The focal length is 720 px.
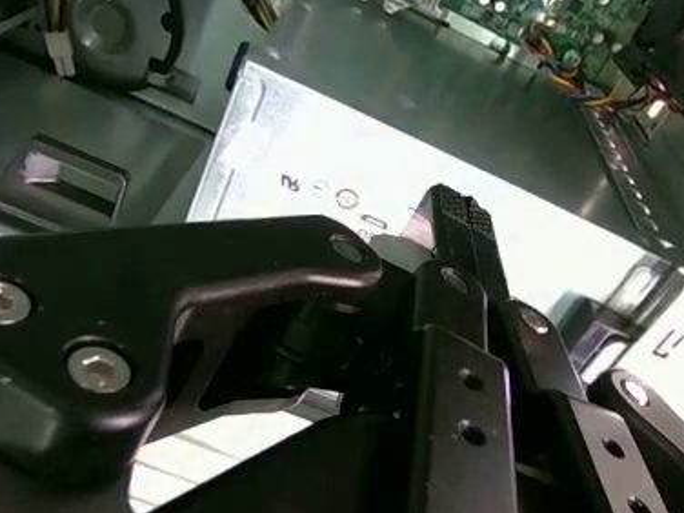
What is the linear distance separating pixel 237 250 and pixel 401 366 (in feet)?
0.092

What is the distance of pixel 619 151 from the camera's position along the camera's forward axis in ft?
0.923

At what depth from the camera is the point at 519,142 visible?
23.8cm

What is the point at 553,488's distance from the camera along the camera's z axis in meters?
0.089

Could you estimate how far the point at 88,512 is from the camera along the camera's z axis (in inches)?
2.78

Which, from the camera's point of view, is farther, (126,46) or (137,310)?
(126,46)

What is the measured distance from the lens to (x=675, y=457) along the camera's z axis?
101 mm

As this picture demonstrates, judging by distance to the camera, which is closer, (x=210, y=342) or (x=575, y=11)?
(x=210, y=342)

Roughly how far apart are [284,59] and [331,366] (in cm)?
12.0

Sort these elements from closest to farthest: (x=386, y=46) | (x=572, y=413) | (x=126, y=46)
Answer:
(x=572, y=413) → (x=386, y=46) → (x=126, y=46)

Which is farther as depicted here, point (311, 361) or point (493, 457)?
point (311, 361)

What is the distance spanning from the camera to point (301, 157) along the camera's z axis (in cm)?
20.8

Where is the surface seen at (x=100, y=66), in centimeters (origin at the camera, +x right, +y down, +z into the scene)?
(-11.4, -9.1, 35.7)

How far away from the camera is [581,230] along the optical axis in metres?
0.209

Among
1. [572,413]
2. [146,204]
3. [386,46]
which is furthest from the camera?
[146,204]

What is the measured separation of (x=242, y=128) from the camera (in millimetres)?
206

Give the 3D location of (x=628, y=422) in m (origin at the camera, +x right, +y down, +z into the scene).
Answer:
(0.045, 0.026, 0.108)

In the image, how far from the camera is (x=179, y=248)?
0.318 feet

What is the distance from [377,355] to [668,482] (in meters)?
0.048

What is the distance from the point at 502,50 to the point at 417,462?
278 millimetres

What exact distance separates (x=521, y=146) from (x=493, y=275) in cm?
11.4

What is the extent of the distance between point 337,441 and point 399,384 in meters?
0.017

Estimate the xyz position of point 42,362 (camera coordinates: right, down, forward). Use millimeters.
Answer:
(-29, 10, 71)
